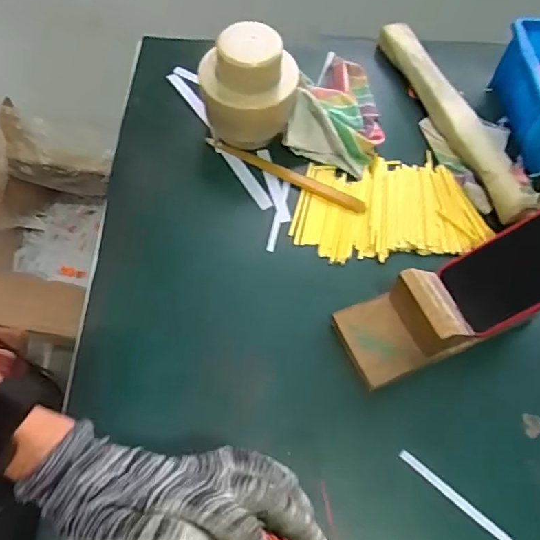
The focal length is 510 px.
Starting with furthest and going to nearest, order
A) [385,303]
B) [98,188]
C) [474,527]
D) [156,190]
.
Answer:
[98,188]
[156,190]
[385,303]
[474,527]

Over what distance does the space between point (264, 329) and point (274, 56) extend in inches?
11.58

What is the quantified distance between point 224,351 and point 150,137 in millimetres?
281

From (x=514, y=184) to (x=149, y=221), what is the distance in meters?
0.415

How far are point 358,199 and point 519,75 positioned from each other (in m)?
0.258

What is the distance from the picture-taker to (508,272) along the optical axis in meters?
0.543

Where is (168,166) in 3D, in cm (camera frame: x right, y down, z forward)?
(-12.0, -12.3, 60.7)

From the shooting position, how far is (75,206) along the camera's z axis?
1.215m

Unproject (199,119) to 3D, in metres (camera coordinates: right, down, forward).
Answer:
(-0.089, -0.192, 0.650)

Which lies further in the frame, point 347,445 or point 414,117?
point 414,117

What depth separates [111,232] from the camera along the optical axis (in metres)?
0.555

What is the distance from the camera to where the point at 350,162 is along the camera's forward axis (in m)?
0.624

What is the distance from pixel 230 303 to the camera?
1.783ft

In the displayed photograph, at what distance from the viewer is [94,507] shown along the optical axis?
0.268 meters

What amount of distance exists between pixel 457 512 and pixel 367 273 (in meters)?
0.240

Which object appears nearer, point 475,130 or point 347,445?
point 347,445

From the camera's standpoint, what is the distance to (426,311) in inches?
18.77

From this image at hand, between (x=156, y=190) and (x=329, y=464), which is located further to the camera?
(x=156, y=190)

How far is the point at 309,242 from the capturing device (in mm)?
575

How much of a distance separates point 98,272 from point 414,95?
1.541ft

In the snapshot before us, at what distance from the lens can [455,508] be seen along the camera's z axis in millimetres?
458

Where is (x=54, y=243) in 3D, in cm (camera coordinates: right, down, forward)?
(-48.9, -6.1, 115.0)

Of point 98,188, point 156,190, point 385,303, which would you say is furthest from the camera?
point 98,188
